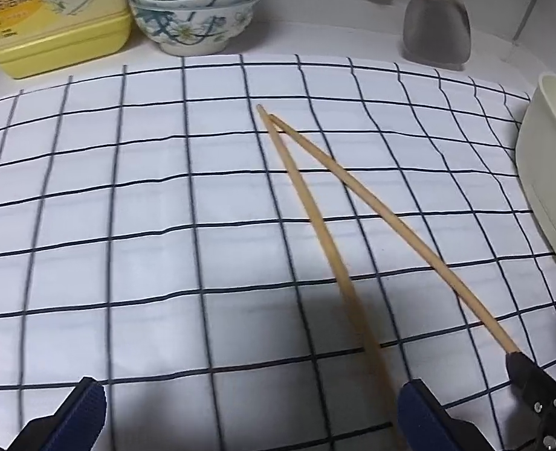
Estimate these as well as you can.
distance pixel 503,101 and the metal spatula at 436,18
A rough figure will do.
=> ~11 centimeters.
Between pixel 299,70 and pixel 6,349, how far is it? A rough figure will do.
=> ~28 centimeters.
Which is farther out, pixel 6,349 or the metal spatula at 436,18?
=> The metal spatula at 436,18.
